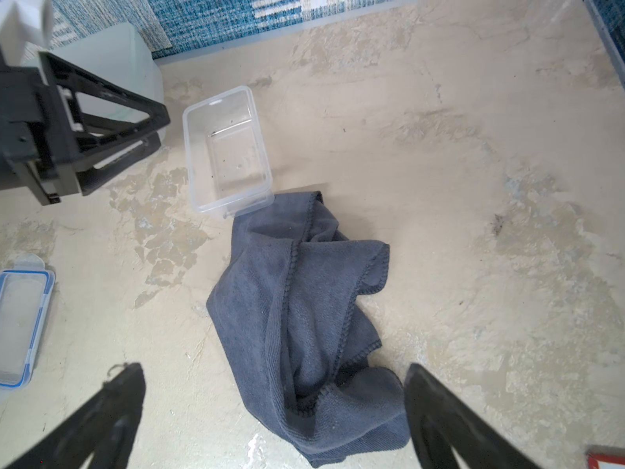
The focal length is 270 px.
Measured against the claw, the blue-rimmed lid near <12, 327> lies left.
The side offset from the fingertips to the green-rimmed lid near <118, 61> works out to 0.195 m left.
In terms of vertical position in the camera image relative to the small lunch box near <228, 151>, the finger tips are further down.
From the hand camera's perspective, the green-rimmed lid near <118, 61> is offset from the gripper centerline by 0.119 m up.
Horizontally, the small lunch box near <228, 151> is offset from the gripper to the left.
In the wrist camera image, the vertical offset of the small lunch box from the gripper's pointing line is 0.023 m up.
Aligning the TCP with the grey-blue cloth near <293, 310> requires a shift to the right.
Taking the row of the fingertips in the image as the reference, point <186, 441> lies below it.
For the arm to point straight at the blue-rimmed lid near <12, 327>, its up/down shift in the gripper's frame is 0.172 m down.
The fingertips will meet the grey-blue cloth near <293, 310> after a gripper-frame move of 0.014 m right, 0.064 m down and 0.109 m forward.
